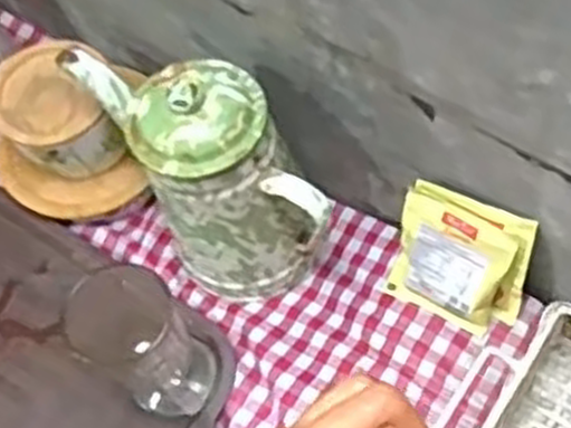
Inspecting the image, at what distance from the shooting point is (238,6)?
0.628 m

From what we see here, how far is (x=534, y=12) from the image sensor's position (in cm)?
43.3

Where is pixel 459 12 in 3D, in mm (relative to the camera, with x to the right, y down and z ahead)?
(95, -109, 473)

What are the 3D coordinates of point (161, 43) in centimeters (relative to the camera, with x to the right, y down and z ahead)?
(-9.6, -14.0, 76.8)

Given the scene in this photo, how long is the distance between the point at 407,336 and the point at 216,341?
0.155 meters

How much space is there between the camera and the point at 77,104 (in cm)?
76.1

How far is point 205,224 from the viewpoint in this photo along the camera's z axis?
67.2cm

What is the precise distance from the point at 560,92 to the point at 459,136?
0.124 m

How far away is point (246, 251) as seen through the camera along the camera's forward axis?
2.340ft

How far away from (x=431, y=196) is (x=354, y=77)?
10.5 cm

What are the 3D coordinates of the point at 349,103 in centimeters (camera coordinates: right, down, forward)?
(4.8, -7.9, 63.8)

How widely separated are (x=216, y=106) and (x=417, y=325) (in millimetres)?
234

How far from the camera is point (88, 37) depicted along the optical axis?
839mm

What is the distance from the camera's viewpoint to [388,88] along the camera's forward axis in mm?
591

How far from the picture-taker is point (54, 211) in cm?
81.8

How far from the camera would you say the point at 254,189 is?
2.154 ft

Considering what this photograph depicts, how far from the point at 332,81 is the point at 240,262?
175 mm
